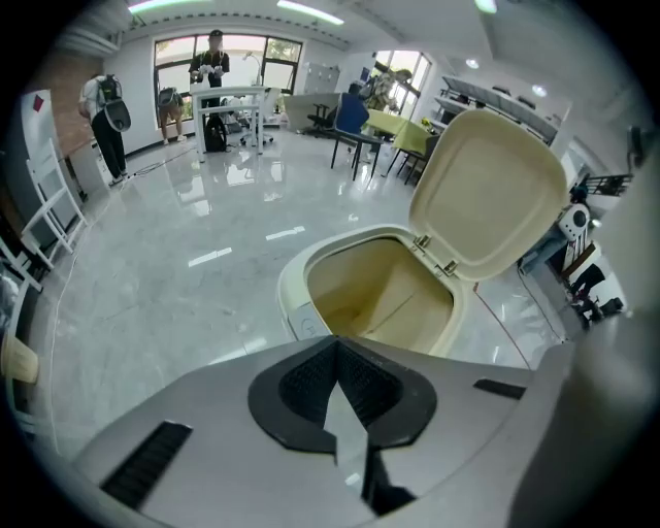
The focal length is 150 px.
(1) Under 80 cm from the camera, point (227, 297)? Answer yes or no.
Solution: Yes.
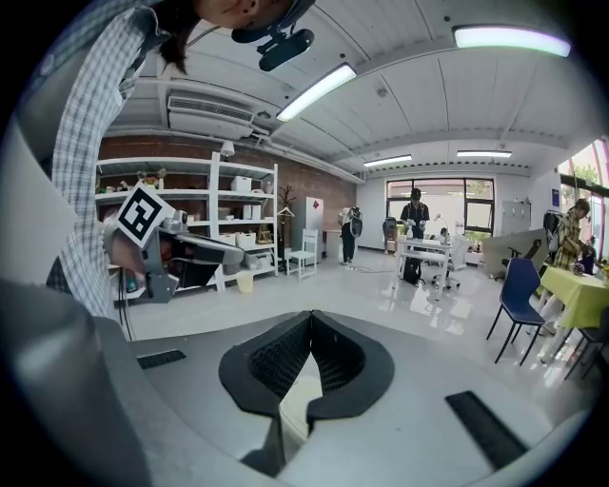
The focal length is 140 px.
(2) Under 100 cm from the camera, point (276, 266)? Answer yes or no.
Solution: No.
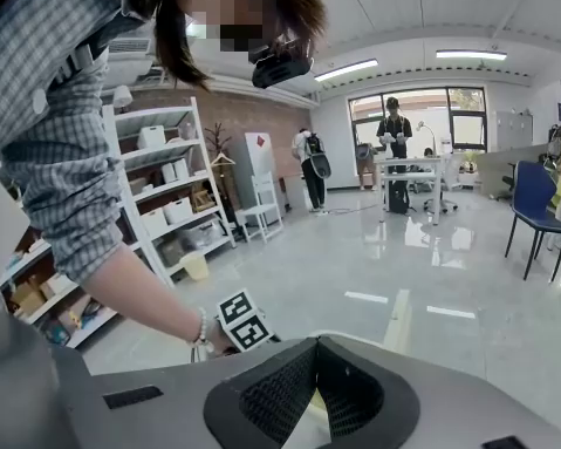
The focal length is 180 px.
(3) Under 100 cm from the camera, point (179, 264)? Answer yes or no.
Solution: No.
